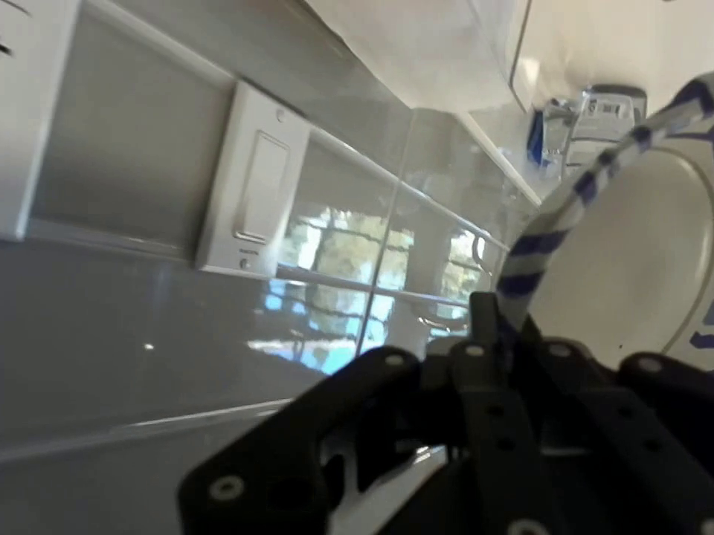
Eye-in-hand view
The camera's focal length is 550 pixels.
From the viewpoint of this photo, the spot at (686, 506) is 0.071 m away.
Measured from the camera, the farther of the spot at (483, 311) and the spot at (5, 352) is the spot at (5, 352).
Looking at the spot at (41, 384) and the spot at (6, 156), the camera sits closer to the spot at (6, 156).
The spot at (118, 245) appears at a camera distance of 0.295 m.
